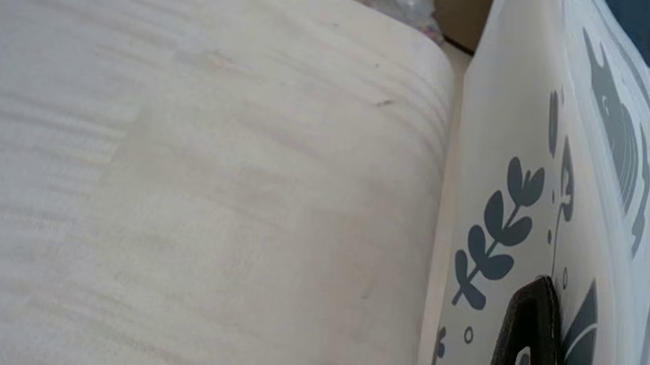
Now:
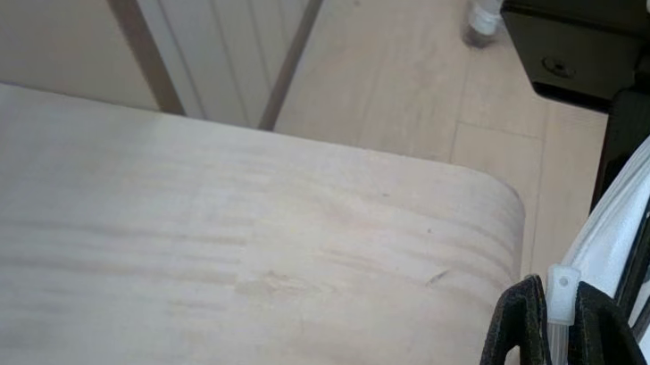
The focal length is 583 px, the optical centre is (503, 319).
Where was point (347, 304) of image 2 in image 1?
[294, 99]
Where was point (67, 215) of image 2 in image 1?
out of view
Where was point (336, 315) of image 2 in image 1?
[282, 104]
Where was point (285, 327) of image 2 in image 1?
[228, 100]
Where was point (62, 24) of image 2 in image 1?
out of view
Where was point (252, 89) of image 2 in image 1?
hidden
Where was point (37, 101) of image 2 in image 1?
out of view
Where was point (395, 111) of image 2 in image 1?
hidden
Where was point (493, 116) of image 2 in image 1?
hidden
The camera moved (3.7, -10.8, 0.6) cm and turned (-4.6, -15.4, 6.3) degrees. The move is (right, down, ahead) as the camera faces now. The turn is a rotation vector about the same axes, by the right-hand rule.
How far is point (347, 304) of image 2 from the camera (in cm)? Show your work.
Same point in image 1: (294, 99)
Lens distortion: small
Without the rotation = (294, 99) rotated by (4.6, 15.4, -6.3) degrees = (431, 75)
Disparity in y = 75 − 304 = -229 px
Pixels from centre = 75 − 319 = -244 px
Depth = (focal length × move down − pixels from centre × move ahead) ÷ disparity = (583 × (-10.8) − (-244) × 0.6) ÷ (-229) = (-6296.4 − (-146.4)) ÷ (-229) = -6150 ÷ (-229) = 26.9 cm
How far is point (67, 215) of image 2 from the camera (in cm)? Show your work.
Same point in image 1: out of view, so can't triangulate
Depth ≈ 26.0 cm
